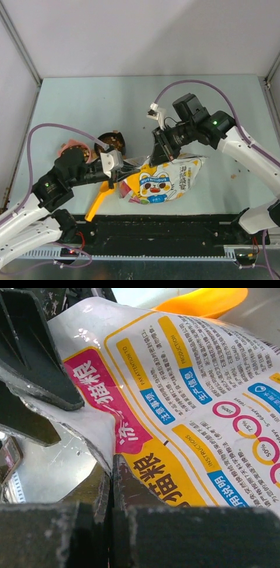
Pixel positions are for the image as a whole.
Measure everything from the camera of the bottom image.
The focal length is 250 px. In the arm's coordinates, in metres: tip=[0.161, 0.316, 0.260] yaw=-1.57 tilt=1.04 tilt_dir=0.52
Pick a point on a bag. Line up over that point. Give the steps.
Bag: pixel (226, 422)
Spot straight below the gripper: (135, 453)
Error right in the image ≈ 0.045 m
Error up in the image ≈ 0.020 m
Image right, in the arm's axes = (cos(yaw), sin(yaw)) = (cos(-1.57), sin(-1.57)) = (0.001, -1.000)
Image up, in the arm's axes = (-sin(yaw), cos(yaw)) = (1.000, 0.001)
Move = error right · image right + error up · image up = 0.045 · (0.001, -1.000) + 0.020 · (1.000, 0.001) = (0.020, -0.045) m
Target = tip + move = (0.161, 0.316) + (0.020, -0.045) = (0.181, 0.271) m
Length of the move = √(0.020² + (-0.045)²) = 0.049 m
Lined up already (within 0.02 m)? 0.049 ≥ 0.02, so no
